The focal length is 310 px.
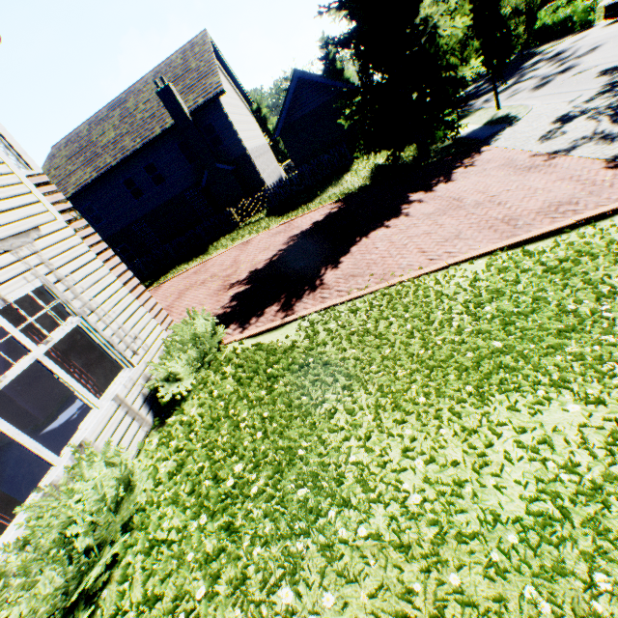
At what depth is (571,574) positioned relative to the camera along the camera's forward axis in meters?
2.28

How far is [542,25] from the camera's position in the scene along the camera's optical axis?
28109mm

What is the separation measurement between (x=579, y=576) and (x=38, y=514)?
5027mm

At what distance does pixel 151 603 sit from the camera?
267 cm

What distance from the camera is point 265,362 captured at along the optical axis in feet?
17.7

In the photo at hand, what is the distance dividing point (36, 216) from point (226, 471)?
5.06m

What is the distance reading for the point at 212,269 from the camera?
47.4ft

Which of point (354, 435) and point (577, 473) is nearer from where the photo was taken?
point (577, 473)

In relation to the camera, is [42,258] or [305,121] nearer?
[42,258]

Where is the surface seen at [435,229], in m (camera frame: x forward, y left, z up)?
(8.39, -3.42, 2.16)

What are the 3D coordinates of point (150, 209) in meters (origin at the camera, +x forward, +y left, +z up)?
(22.83, 11.74, 7.38)

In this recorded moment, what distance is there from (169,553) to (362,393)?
287 centimetres

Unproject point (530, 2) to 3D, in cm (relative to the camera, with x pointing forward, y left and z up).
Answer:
(2561, -1837, 2541)

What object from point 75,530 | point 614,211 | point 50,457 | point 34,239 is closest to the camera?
point 75,530

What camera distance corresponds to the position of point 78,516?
3357 millimetres

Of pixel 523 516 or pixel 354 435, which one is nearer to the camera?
pixel 523 516

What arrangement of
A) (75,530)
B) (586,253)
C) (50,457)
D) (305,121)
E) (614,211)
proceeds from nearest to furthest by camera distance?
(75,530)
(50,457)
(586,253)
(614,211)
(305,121)

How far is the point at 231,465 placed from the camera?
12.0 ft

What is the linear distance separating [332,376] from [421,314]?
1.97 metres

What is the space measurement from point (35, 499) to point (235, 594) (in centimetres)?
242

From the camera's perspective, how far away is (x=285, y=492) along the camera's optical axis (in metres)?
3.37

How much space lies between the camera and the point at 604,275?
4672 millimetres

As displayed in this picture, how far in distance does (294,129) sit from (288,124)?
538mm
